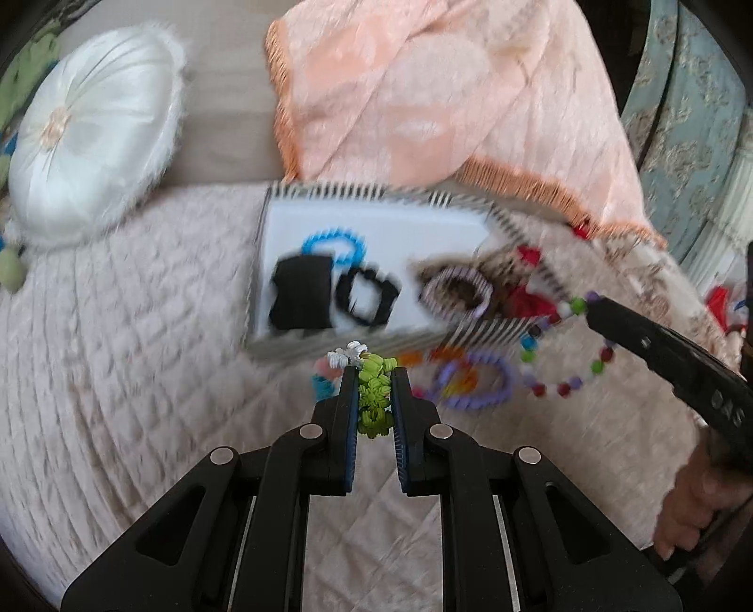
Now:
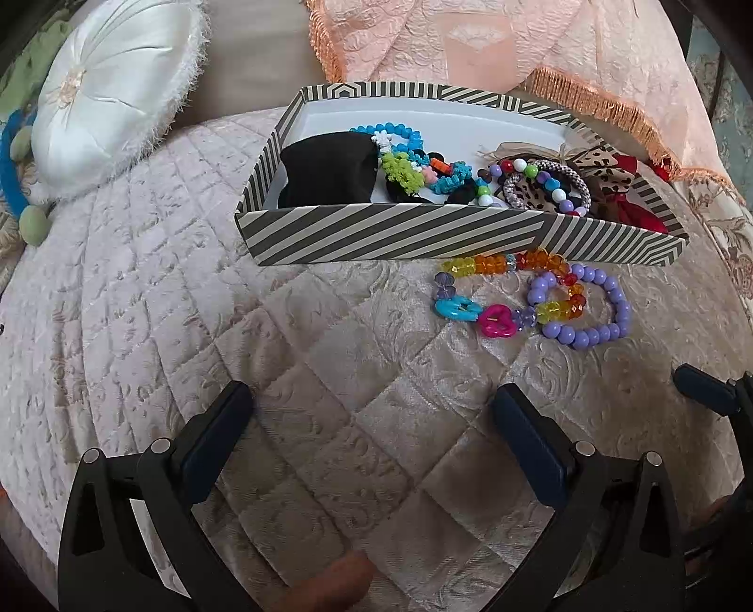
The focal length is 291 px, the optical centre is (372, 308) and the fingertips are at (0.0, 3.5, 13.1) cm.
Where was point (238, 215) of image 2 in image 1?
[247, 337]
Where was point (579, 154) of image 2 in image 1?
[489, 257]
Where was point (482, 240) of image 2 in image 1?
[406, 346]
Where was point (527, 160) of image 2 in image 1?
[445, 271]
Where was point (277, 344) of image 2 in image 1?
[279, 418]
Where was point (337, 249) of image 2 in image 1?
[311, 354]
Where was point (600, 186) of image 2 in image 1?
[503, 283]
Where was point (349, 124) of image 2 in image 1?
[307, 228]
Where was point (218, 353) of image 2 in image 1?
[237, 425]
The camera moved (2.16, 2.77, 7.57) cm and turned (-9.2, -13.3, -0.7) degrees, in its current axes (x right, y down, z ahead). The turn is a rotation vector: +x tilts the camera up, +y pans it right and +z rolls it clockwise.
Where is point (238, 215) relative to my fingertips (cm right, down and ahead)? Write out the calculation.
In image 1: (247, 337)
Lens distortion: significant, but it mostly cancels in the depth
Corrected for the turn = (247, 337) rotated by (9.2, 13.3, 0.7) degrees = (321, 289)
Disparity in x = 321 - 238 = 83 px
Pixels from centre = 321 - 372 = -51 px
Depth = (focal length * move right - pixels from centre * move ahead) / disparity = (291 * 2.16 - (-51) * 7.57) / 83 = (628.56 - (-386.07)) / 83 = 1014.63 / 83 = 12.2 cm
Right of the camera ~ -6.3 cm
Down from the camera ~ -4.4 cm
From the fingertips = (right, down, depth) - fingertips = (-6.3, -4.4, 12.2) - (0.0, 3.5, 13.1) = (-6.3, -7.9, -0.9) cm
Would the fingertips close on that exact spot? no
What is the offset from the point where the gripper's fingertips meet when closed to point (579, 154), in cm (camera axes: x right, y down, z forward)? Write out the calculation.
In image 1: (489, 257)
Lens distortion: too large to triangulate
Depth by eye ~ 16.4 cm
Right of the camera ~ 16.6 cm
Down from the camera ~ -12.4 cm
From the fingertips = (right, down, depth) - fingertips = (16.6, -12.4, 16.4) - (0.0, 3.5, 13.1) = (16.6, -15.9, 3.3) cm
Would the fingertips close on that exact spot? no
